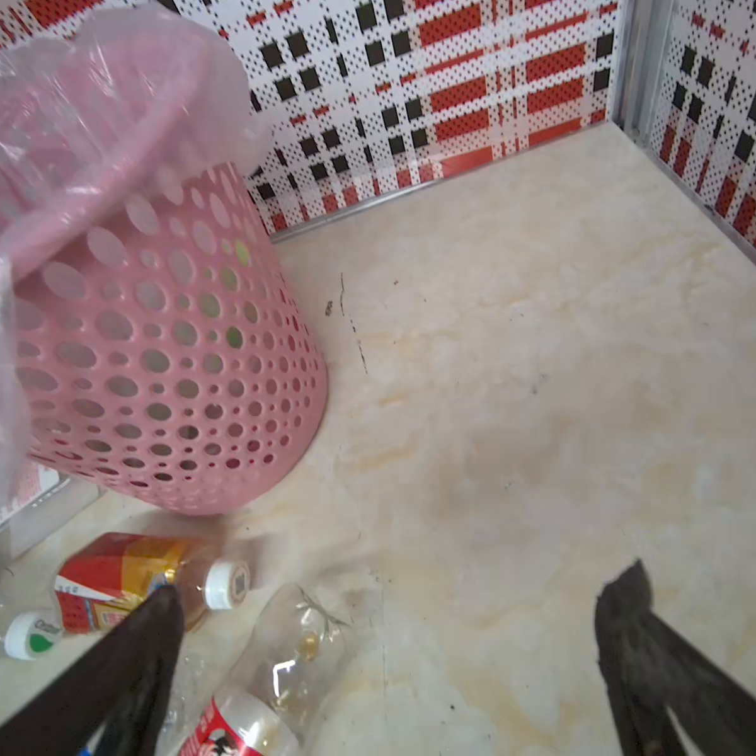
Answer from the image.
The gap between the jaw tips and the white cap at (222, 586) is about 0.25 m.
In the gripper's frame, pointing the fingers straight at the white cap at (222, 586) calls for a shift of 0.11 m to the left and 0.17 m down.
